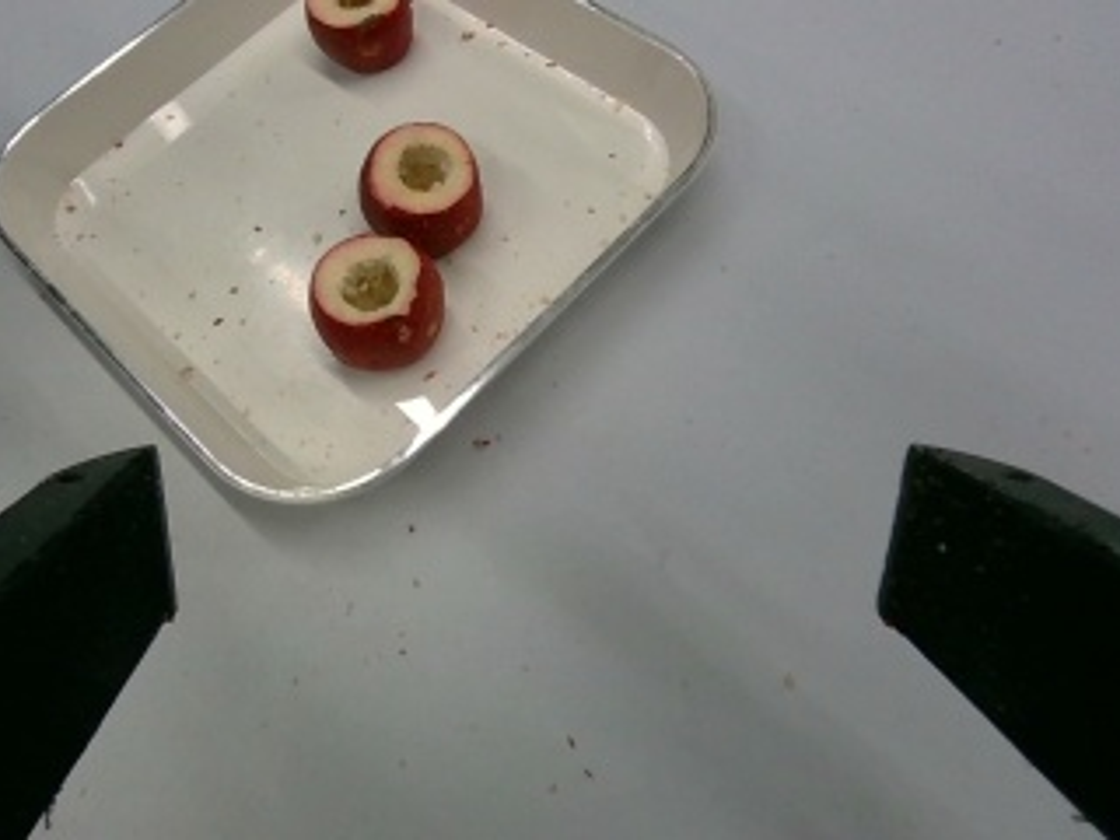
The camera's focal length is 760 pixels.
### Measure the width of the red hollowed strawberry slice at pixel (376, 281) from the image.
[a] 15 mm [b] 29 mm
b

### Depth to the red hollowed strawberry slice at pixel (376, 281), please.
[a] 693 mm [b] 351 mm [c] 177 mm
c

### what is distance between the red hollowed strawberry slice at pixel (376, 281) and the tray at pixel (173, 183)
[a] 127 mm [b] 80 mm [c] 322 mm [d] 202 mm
b

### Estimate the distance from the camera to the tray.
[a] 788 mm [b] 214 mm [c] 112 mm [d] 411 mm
b

